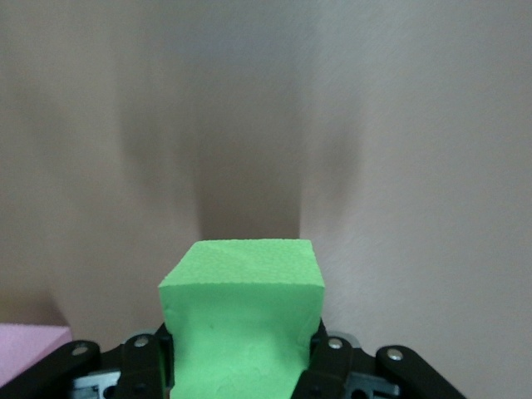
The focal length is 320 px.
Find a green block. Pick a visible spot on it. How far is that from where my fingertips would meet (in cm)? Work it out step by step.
Where the fingertips would meet: pixel (248, 324), depth ≈ 16.4 cm
Green block: pixel (243, 299), depth ≈ 11.3 cm
Ahead = object depth - fingertip depth = 11.3 - 16.4 = -5.1 cm
Right of the fingertips ≈ 0.1 cm
Down from the fingertips ≈ -2.8 cm
Distance = √(ahead² + right² + down²) = √((-5.1)² + 0.1² + (-2.8)²) = 5.8 cm
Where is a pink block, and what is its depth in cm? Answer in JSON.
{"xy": [25, 344], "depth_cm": 21.7}
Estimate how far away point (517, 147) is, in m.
0.18
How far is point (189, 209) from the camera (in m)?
0.21
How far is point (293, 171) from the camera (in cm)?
19.6
